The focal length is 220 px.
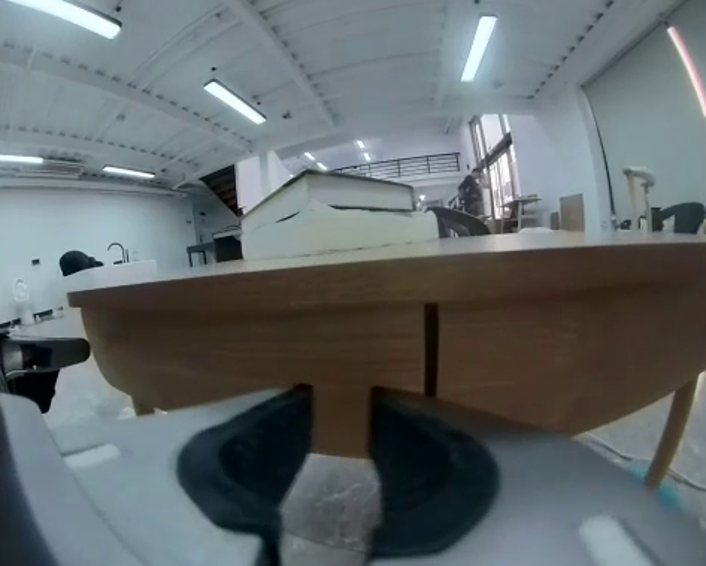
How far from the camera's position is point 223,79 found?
211.6 centimetres

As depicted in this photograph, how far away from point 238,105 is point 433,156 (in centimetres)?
470.0

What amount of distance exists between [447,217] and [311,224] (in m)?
1.417

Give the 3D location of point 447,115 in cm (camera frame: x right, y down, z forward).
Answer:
(177.2, -307.4, 342.4)

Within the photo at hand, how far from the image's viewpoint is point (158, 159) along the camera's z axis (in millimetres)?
3561

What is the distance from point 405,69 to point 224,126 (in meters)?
3.251

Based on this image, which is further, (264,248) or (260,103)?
(260,103)

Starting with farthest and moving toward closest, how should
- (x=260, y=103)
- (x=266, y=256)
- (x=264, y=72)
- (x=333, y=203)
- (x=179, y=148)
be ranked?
1. (x=179, y=148)
2. (x=260, y=103)
3. (x=264, y=72)
4. (x=266, y=256)
5. (x=333, y=203)

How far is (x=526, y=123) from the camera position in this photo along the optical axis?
128.79 inches

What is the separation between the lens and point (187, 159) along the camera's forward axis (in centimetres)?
399.1

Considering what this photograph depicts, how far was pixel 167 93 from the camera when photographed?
196.8cm

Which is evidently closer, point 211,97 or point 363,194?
point 363,194

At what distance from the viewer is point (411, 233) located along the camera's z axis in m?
0.287

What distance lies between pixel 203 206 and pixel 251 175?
1768 millimetres

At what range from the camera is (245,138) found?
3906mm

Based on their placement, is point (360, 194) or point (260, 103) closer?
point (360, 194)

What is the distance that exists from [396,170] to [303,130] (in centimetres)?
270.8

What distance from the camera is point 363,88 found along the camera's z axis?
291.8 cm

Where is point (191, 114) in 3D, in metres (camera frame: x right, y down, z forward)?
(-2.586, -2.724, 2.600)

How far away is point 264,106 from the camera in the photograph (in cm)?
298.8

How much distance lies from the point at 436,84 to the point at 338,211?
13.892ft

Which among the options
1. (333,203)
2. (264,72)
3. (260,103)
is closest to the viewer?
(333,203)

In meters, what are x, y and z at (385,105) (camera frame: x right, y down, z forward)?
(0.630, -3.237, 3.446)
